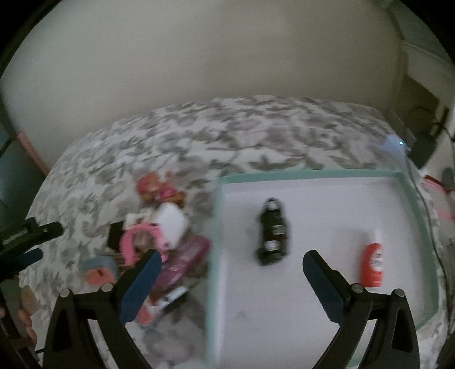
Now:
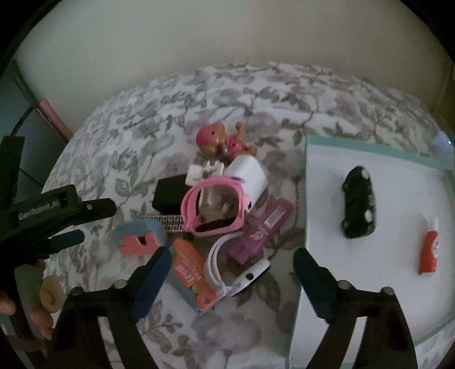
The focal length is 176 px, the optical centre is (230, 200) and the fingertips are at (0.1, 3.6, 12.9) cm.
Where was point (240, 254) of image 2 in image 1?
[162, 282]
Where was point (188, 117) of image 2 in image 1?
[136, 165]
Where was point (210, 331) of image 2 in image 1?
[156, 345]
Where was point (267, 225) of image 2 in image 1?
[184, 259]
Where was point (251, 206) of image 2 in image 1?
[170, 245]
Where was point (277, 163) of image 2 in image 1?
[201, 204]
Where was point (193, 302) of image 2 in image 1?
[137, 319]
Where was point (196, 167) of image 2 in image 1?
[132, 214]
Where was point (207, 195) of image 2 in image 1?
[141, 236]
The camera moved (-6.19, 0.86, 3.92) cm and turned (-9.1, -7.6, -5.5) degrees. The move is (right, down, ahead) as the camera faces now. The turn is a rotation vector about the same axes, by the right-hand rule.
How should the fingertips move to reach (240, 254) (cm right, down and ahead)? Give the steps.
Same point in image 1: (162, 282)
Lens distortion: too large to triangulate
Estimated depth ≈ 13.3 cm
Right of the camera ≈ 0.8 cm
Down from the camera ≈ 4.3 cm
Offset = (right, down, depth) − fingertips = (0.8, 4.3, 13.3) − (0.1, 3.6, 12.9) = (0.7, 0.7, 0.4) cm
Between the fingers? yes
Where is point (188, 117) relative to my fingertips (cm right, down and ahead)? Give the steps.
Same point in image 1: (136, 165)
Lens distortion: too large to triangulate
Estimated depth ≈ 27.1 cm
Right of the camera ≈ -7.2 cm
Down from the camera ≈ -14.2 cm
Offset = (right, down, depth) − fingertips = (-7.2, -14.2, 27.1) − (0.1, 3.6, 12.9) = (-7.3, -17.8, 14.2) cm
Between the fingers? no
